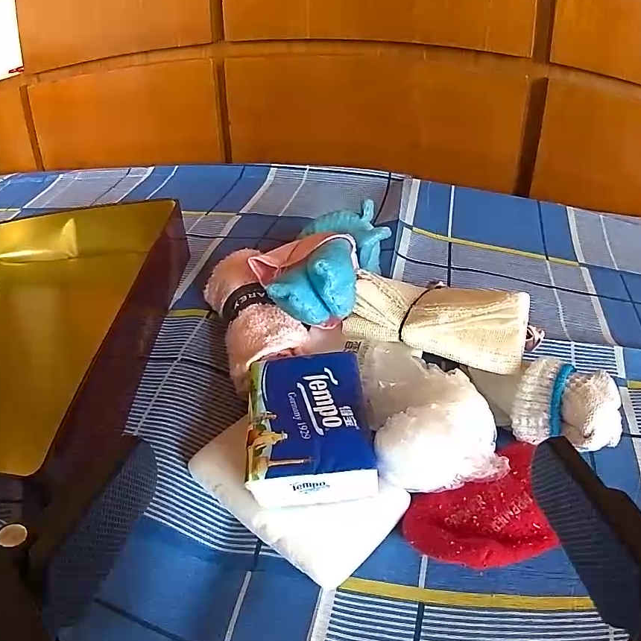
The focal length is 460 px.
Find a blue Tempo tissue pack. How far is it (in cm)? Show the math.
Pixel: (308, 446)
Opposite edges: (247, 436), (364, 424)
Size in pixels = sqrt((364 - 247)^2 + (436 - 424)^2) = 118 px
Actual size: about 5.0 cm
Distance from the camera = focal length * actual size / size in pixels = 460 * 5.0 / 118 = 19.5 cm
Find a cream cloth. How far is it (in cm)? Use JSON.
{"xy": [474, 328], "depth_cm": 22.7}
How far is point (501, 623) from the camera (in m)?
0.154
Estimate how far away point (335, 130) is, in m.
0.527
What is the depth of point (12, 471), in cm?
20.5
